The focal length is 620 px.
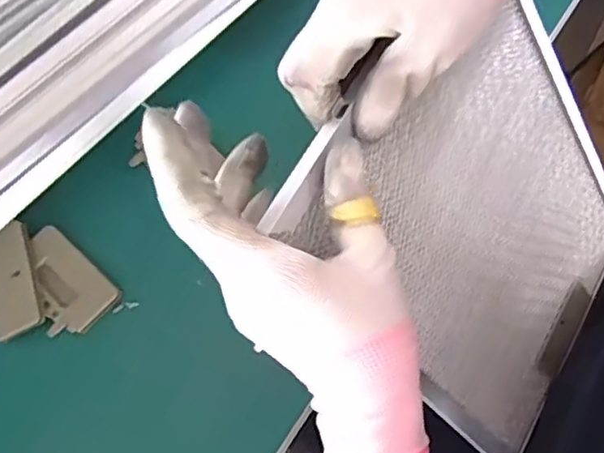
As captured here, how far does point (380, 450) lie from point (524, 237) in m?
0.24

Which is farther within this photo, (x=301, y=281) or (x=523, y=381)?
(x=523, y=381)

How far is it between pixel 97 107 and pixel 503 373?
0.39 meters

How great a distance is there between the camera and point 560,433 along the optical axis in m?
0.43

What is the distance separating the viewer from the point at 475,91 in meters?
0.38

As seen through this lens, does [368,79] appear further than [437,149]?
No

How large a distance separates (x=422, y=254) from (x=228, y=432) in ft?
0.71

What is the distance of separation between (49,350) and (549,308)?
0.39 meters

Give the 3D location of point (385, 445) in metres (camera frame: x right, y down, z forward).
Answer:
(0.040, 0.101, 0.276)

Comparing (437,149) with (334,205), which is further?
(437,149)

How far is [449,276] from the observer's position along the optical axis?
0.38m

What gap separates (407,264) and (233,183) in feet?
0.35

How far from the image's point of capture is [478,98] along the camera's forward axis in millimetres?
387

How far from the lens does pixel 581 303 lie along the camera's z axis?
50.3 centimetres

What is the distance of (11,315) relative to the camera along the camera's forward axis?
514mm

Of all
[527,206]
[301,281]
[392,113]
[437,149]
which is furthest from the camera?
[527,206]

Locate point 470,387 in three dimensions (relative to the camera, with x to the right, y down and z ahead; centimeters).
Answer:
(12.0, 11.4, 41.3)

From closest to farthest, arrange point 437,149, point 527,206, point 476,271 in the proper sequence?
point 437,149 < point 476,271 < point 527,206

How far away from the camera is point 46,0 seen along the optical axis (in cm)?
52.8

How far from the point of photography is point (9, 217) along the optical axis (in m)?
0.53

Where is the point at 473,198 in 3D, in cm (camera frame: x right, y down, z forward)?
(11.7, -1.8, 39.7)

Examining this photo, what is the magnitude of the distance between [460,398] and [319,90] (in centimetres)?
24.1

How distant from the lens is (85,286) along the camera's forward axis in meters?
0.52
